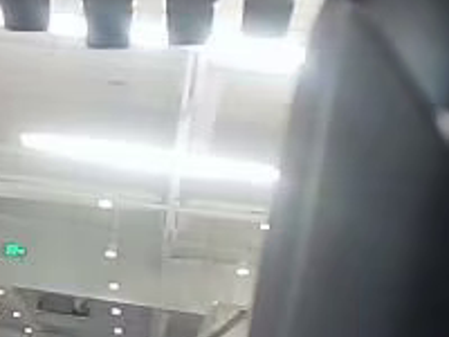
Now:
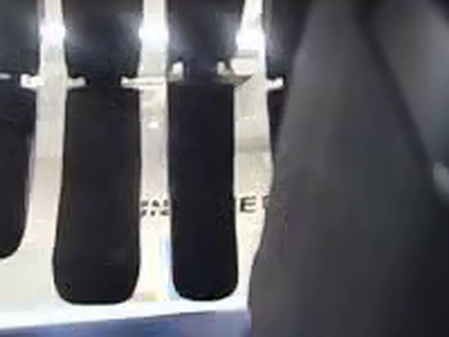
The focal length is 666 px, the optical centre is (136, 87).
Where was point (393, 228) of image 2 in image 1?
on the gripper
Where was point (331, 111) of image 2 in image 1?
on the gripper
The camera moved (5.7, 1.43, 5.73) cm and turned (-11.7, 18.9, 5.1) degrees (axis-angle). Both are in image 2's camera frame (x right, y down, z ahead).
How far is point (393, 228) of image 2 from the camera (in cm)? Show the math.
Same point in image 1: it moves with the camera, so can't triangulate
Depth ≈ 4.8 cm
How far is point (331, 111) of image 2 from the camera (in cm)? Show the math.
Same point in image 1: it moves with the camera, so can't triangulate
Depth ≈ 5.4 cm
